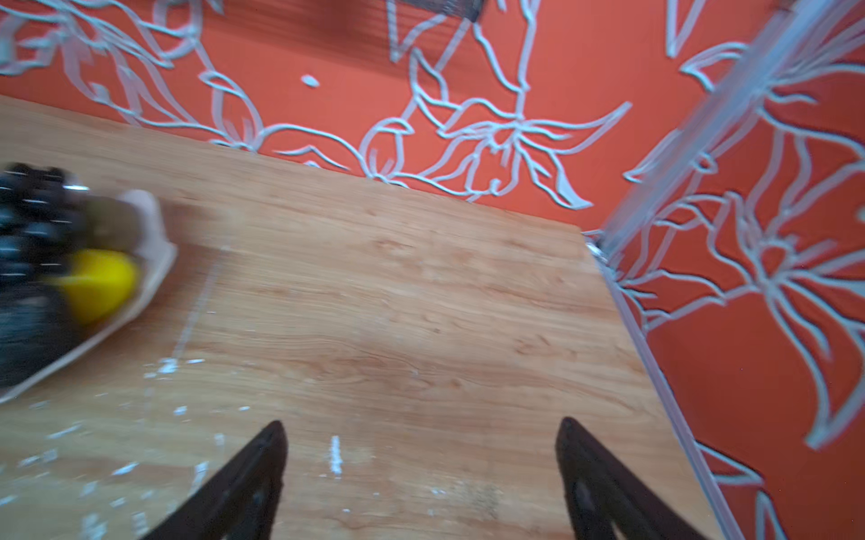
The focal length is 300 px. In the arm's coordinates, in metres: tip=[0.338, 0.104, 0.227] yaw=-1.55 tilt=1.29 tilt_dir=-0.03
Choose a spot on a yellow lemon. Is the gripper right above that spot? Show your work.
Yellow lemon: pixel (100, 283)
Where the gripper would land: below the image
Error right in the image ≈ -0.263 m
Error up in the image ≈ 0.143 m
Image right, in the arm's axes = (cos(yaw), sin(yaw)) = (cos(-1.55), sin(-1.55)) = (0.021, -1.000)
Image up, in the arm's axes = (-sin(yaw), cos(yaw)) = (1.000, 0.021)
Move = error right · image right + error up · image up = -0.263 · (0.021, -1.000) + 0.143 · (1.000, 0.021) = (0.137, 0.266) m
Target = tip + move = (0.338, 0.104) + (0.137, 0.266) = (0.475, 0.370) m
Distance to move = √(0.137² + 0.266²) = 0.299 m
Lined up (within 0.02 m)? 0.299 ≥ 0.02, so no
